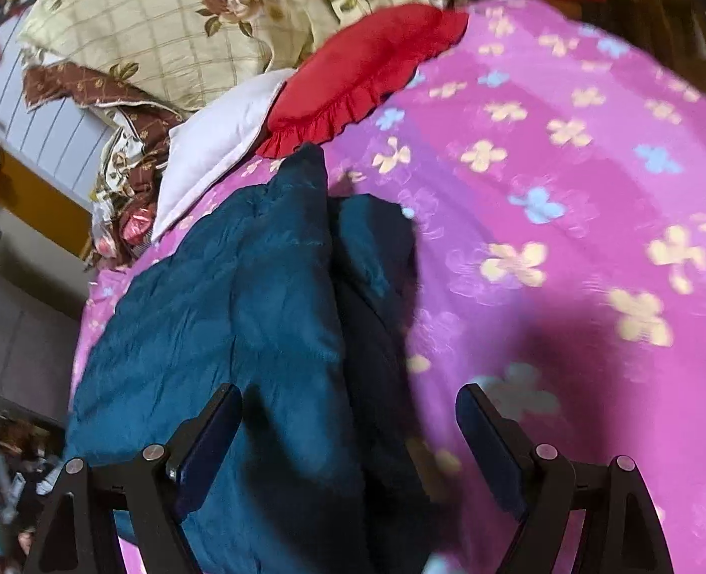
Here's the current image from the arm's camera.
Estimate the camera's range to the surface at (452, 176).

22.8 cm.

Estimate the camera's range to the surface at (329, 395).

11.0 cm.

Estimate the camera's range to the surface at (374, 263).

16.8 cm.

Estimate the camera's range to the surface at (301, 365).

12.1 cm.

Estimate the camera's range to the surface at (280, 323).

13.5 cm.

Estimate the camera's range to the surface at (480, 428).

8.6 cm.

